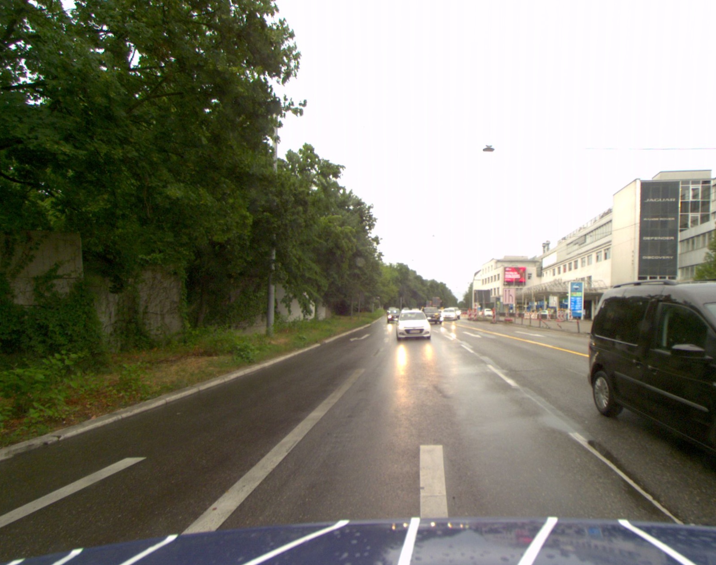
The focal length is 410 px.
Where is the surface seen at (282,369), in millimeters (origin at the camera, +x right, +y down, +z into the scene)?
(-2126, 2624, 12295)

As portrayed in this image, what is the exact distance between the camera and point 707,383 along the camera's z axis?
2983 millimetres

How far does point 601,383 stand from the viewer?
5.14m

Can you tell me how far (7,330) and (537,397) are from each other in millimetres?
10001

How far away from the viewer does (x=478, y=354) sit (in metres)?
13.4

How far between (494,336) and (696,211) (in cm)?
4745

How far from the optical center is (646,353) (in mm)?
3999

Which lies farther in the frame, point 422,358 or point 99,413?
point 422,358

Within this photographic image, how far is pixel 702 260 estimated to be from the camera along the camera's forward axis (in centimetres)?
4270

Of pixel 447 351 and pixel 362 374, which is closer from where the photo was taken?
pixel 362 374

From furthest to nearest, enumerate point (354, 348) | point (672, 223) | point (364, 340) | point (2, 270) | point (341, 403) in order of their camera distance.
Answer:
point (672, 223) → point (364, 340) → point (354, 348) → point (2, 270) → point (341, 403)

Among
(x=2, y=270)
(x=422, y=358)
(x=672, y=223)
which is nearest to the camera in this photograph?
(x=2, y=270)

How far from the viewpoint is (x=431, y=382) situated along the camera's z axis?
8.93 metres

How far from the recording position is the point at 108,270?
12048 mm

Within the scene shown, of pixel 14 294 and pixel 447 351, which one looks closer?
pixel 14 294

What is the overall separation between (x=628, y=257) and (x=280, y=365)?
55718 mm

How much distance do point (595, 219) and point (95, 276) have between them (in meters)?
74.0

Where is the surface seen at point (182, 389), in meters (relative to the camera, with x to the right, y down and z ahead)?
(-3.59, 2.29, 9.04)

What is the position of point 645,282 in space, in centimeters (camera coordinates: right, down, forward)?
(3820, -12, 4873)

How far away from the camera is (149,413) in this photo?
24.5 ft

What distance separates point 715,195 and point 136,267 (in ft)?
208

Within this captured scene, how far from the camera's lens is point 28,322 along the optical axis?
9.00 m

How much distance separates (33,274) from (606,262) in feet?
227
